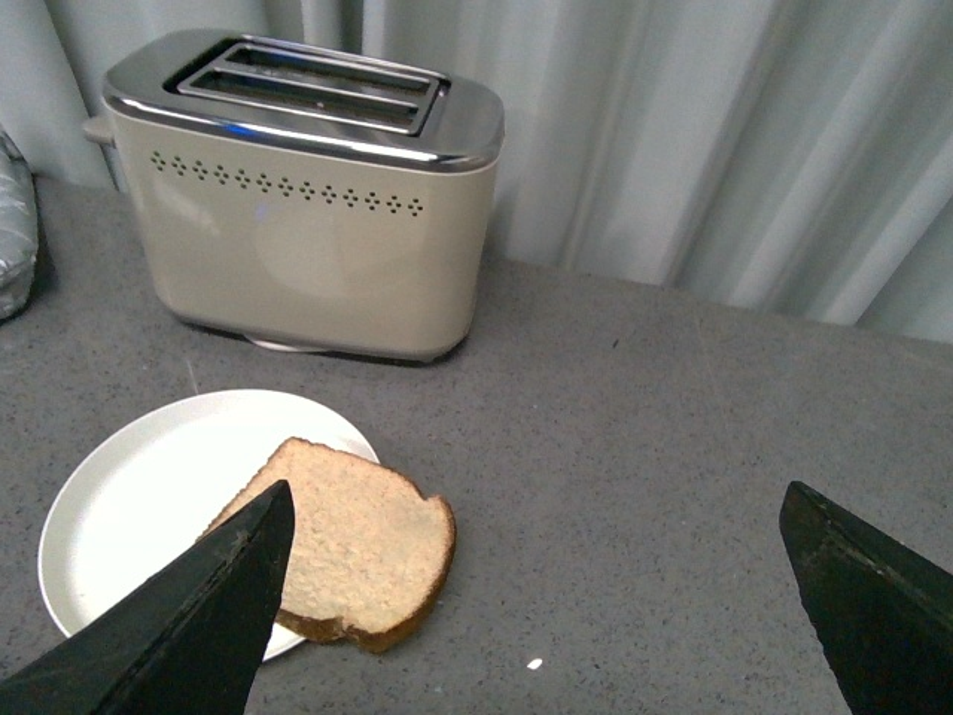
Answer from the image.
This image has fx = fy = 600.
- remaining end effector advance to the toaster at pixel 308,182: 29.5 cm
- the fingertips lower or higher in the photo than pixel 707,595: Higher
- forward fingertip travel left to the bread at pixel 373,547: 15.6 cm
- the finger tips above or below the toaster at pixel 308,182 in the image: Below
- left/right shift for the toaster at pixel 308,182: Left by 11.3 cm
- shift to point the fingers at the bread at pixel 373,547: Left by 6.6 cm, then down by 18.0 cm
